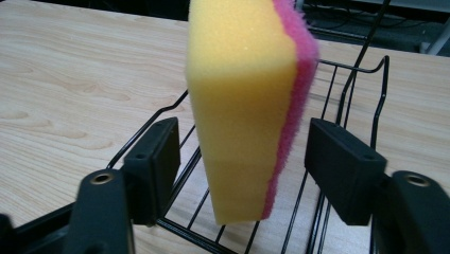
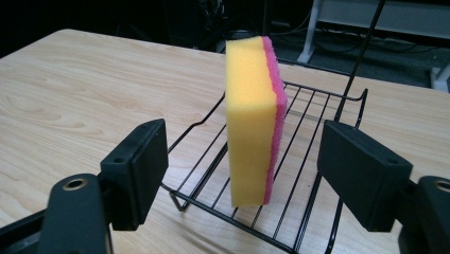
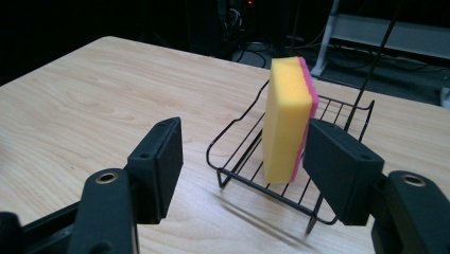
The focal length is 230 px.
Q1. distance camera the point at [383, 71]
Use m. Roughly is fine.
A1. Approximately 1.64 m.

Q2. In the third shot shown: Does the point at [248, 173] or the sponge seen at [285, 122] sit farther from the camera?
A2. Looks like the point at [248, 173].

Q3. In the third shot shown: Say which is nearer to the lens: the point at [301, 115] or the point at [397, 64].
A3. the point at [301, 115]

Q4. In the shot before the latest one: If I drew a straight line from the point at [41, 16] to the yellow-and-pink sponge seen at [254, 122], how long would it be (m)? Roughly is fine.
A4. It comes to 1.35 m.

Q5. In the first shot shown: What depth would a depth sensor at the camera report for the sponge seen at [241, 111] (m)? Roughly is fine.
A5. 0.06 m.

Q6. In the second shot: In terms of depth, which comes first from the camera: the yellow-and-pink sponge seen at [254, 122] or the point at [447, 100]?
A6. The closer one is the yellow-and-pink sponge seen at [254, 122].

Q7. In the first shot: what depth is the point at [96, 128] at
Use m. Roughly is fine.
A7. Roughly 0.23 m from the viewpoint.

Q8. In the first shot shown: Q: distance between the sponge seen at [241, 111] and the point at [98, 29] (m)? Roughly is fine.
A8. Close to 0.40 m.

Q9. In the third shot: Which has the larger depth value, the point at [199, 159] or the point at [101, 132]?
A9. The point at [101, 132] is the more distant one.

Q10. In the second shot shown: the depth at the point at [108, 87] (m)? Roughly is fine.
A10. Roughly 0.38 m from the viewpoint.

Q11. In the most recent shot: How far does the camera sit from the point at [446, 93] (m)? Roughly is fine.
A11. The camera is 1.41 m from the point at [446, 93].

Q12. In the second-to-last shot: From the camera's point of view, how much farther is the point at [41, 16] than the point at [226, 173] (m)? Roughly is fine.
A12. My estimate is 0.79 m.

